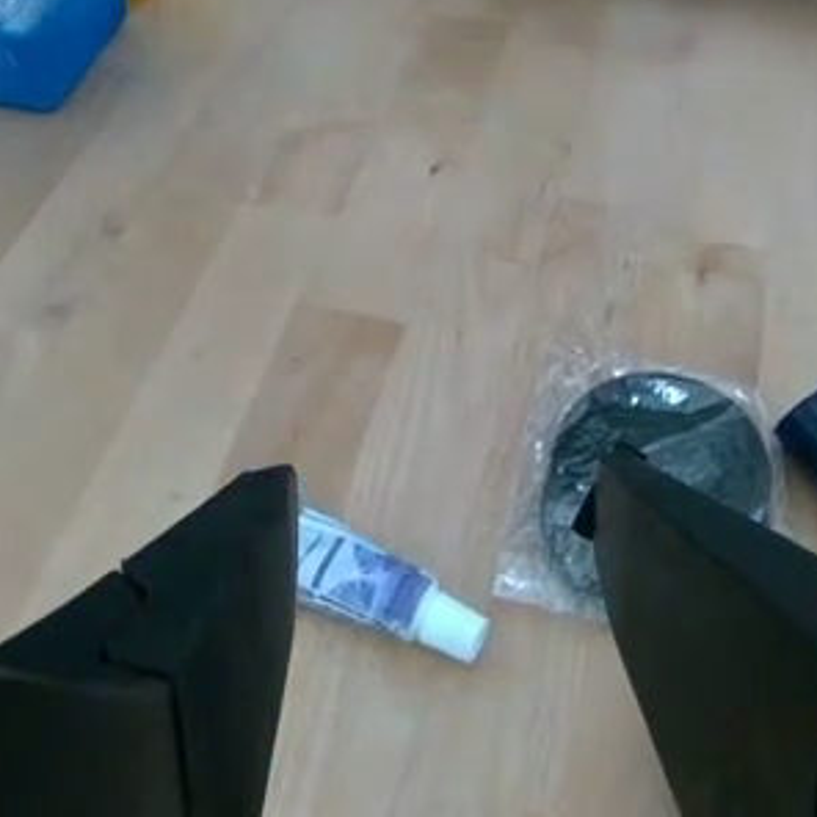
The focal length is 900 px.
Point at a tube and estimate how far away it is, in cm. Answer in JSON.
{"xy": [379, 592], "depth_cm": 28.9}
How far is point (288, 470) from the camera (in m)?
0.10
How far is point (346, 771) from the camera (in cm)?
26.6
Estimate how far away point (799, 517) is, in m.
0.31
